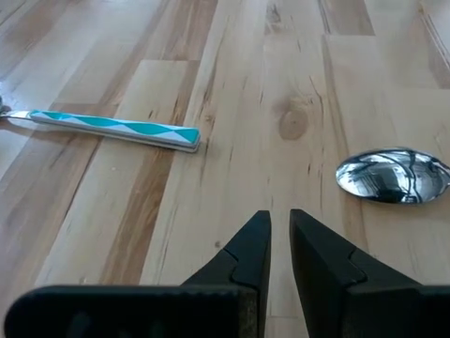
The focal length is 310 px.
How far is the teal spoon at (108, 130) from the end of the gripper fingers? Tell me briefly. That's about 4.6 in.
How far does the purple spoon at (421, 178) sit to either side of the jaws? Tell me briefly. Maybe 2.8 in right.
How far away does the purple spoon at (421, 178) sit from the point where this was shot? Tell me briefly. 5.8 in, roughly.
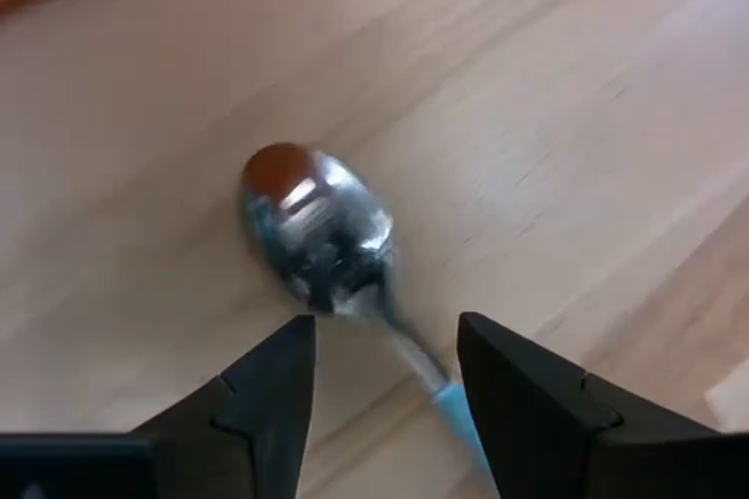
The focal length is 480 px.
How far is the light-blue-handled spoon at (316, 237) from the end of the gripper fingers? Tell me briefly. That's about 1.1 in.
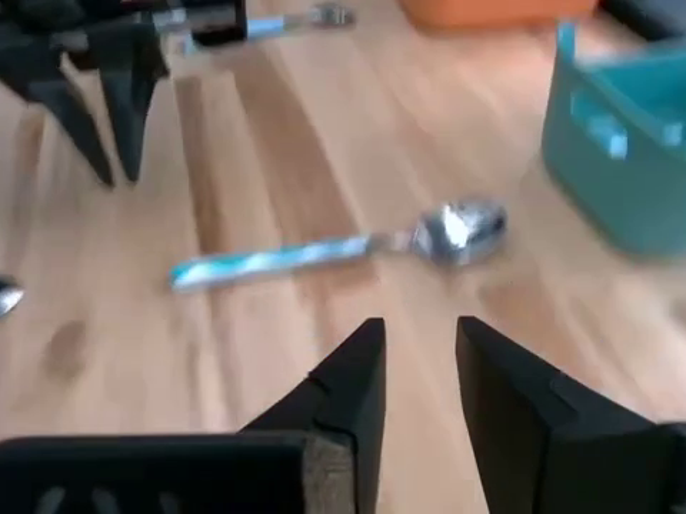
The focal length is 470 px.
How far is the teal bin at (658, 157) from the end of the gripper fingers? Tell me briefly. That's about 6.6 in.
